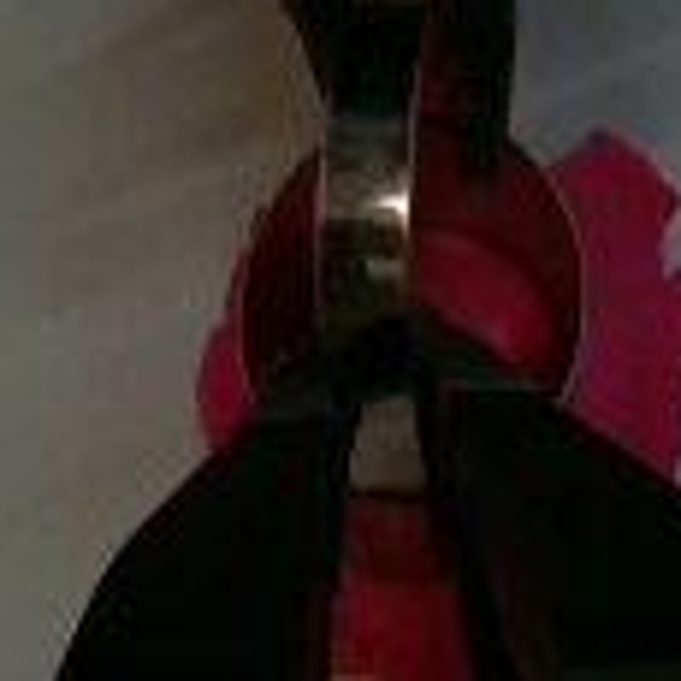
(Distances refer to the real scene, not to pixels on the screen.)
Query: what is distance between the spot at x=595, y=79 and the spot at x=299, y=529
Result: 14.5 cm
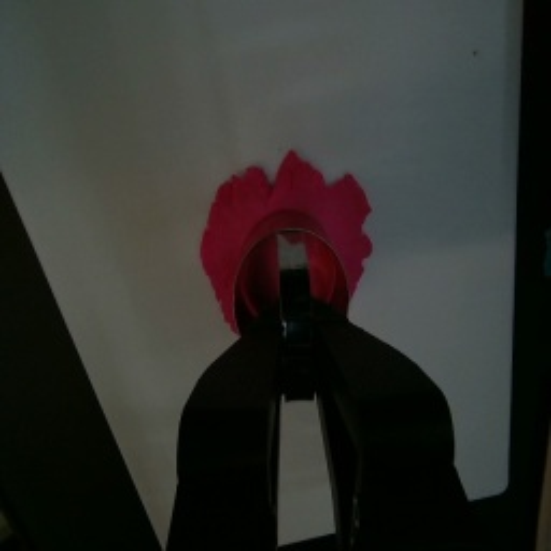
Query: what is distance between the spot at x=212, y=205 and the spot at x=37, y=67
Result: 9.7 cm
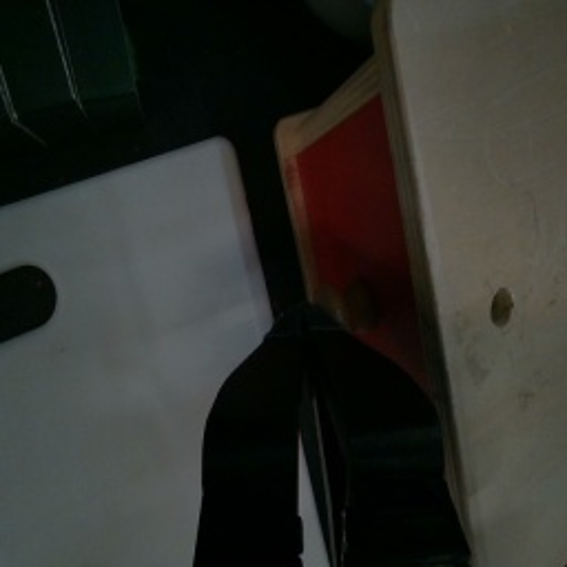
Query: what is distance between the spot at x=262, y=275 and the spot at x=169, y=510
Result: 10.4 cm
